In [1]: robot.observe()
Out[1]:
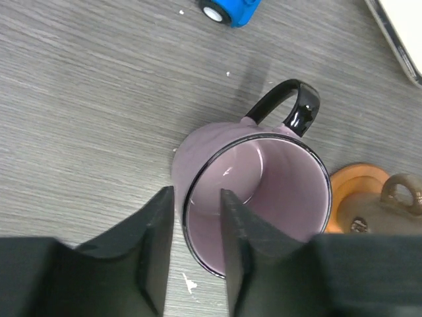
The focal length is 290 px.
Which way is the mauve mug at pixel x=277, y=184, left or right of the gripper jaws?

From what I can see, right.

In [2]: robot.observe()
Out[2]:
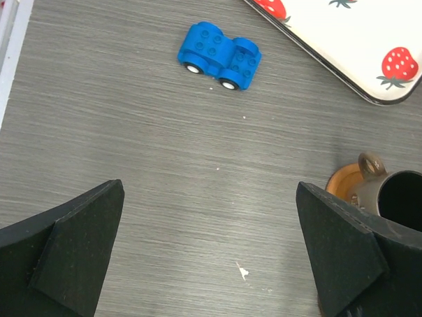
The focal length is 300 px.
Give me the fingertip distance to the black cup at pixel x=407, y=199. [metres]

0.272 m from the fingertips.

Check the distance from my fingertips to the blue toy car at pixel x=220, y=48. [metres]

Something like 0.248 m.

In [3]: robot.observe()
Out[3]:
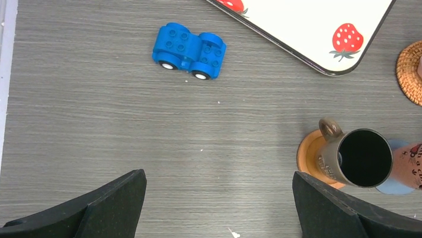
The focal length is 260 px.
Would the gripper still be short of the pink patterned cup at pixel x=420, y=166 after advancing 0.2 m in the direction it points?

no

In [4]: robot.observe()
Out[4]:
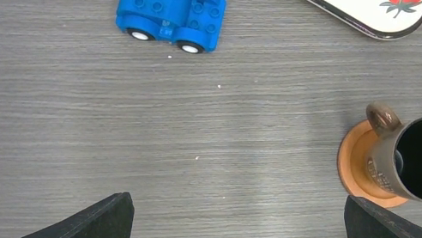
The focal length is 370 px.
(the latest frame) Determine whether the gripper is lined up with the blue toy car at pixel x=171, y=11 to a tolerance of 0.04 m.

no

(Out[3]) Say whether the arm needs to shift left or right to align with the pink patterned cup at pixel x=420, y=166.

For the pink patterned cup at pixel x=420, y=166, it's right.

